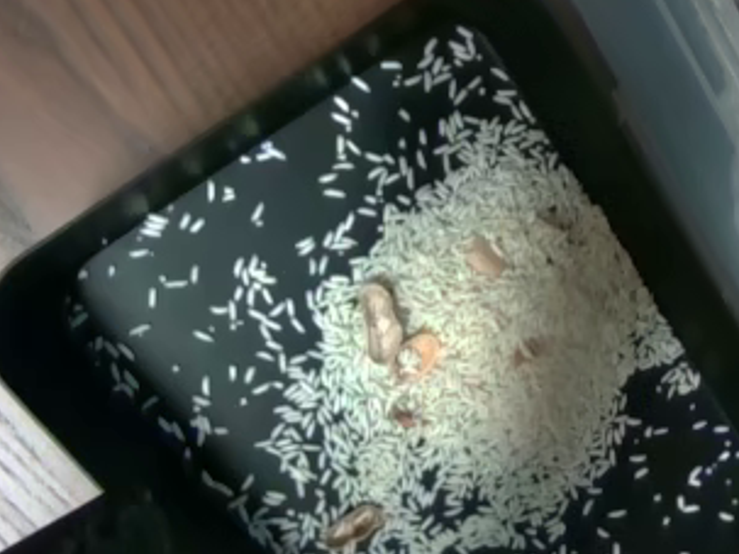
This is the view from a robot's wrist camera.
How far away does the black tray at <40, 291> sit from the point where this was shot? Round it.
~26 cm
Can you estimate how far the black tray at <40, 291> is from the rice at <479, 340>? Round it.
~14 cm
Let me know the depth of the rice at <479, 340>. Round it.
~28 cm
